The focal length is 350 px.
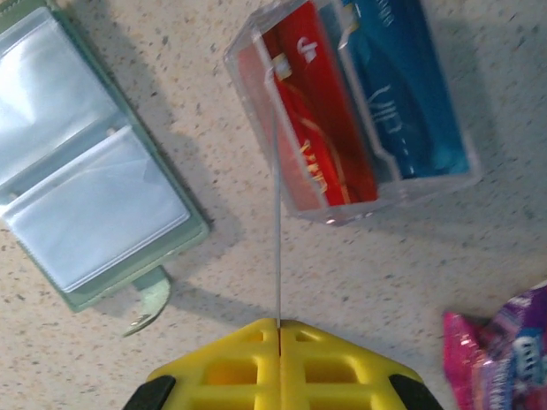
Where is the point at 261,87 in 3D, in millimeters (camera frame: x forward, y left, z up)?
(183, 7, 62)

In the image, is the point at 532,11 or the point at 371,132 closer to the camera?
the point at 371,132

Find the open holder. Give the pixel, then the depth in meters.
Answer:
(80, 188), 0.198 meters

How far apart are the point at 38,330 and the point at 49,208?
0.088 metres

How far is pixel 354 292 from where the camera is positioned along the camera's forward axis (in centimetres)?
22.6

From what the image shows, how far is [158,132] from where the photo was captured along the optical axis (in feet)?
0.657

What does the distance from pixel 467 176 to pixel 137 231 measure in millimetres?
176

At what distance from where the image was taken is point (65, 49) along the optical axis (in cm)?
18.0

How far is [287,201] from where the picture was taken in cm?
21.1

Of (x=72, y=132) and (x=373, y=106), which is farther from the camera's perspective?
(x=72, y=132)

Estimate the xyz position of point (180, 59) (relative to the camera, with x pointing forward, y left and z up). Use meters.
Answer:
(0.192, 0.051, 0.081)

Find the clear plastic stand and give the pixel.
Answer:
[345, 109]

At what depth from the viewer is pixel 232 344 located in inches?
2.95

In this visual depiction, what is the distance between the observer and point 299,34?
0.152 m

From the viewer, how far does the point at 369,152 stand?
0.157m

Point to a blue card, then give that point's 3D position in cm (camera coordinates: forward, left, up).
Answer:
[398,91], at (14.9, -5.4, 4.9)

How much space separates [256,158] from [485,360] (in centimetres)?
17.9

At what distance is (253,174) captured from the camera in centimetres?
20.7

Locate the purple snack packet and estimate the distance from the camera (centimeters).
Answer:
(512, 365), 19.4 centimeters

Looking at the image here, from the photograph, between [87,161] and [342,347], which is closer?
[342,347]

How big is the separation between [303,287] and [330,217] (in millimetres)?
56
